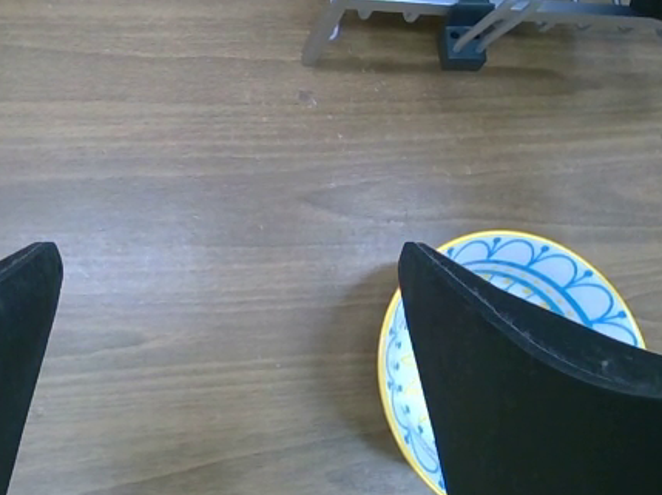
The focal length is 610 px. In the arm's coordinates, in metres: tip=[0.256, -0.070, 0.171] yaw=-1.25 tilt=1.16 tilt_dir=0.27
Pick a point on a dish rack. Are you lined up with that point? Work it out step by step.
Dish rack: pixel (477, 22)
Where the gripper would land if lowered straight down: (205, 309)
Gap right in the picture ~ 0.122 m
Gap up in the picture ~ 0.129 m
Picture right, in the arm's axes = (cos(yaw), sin(yaw)) = (cos(-1.25), sin(-1.25)) = (0.315, -0.949)
Picture up, in the arm's axes = (-sin(yaw), cos(yaw)) = (0.949, 0.315)
Move = gap right * picture right + gap up * picture up = 0.122 * (0.315, -0.949) + 0.129 * (0.949, 0.315) = (0.161, -0.075) m
Goal = tip + move = (0.256, -0.070) + (0.161, -0.075) = (0.417, -0.145) m
Length of the move = sqrt(0.161**2 + (-0.075)**2) = 0.178 m
Lined up (within 0.02 m)? 0.178 >= 0.02, so no
